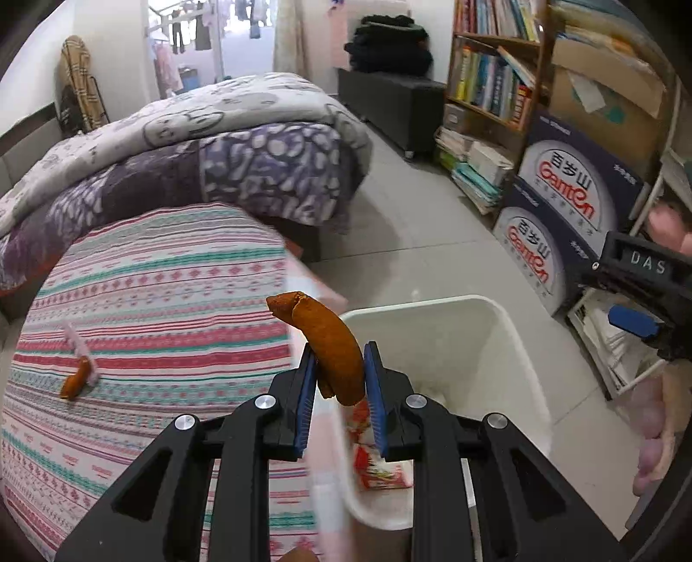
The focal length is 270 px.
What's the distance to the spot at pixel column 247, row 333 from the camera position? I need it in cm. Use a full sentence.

The range from the camera to the spot at pixel column 247, row 333 is 26.5 centimeters.

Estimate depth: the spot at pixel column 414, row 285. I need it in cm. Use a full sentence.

The camera is separated from the spot at pixel column 414, row 285 by 66.0 centimeters.

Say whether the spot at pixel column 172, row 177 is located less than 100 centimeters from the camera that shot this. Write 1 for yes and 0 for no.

1

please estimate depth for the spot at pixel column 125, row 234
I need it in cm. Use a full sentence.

The depth of the spot at pixel column 125, row 234 is 37.4 centimeters.

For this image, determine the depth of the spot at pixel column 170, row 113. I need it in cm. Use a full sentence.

By my estimate, the spot at pixel column 170, row 113 is 43.9 centimeters from the camera.

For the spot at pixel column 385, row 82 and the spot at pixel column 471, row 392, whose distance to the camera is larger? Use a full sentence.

Of the pair the spot at pixel column 385, row 82 and the spot at pixel column 471, row 392, the one farther out is the spot at pixel column 385, row 82.

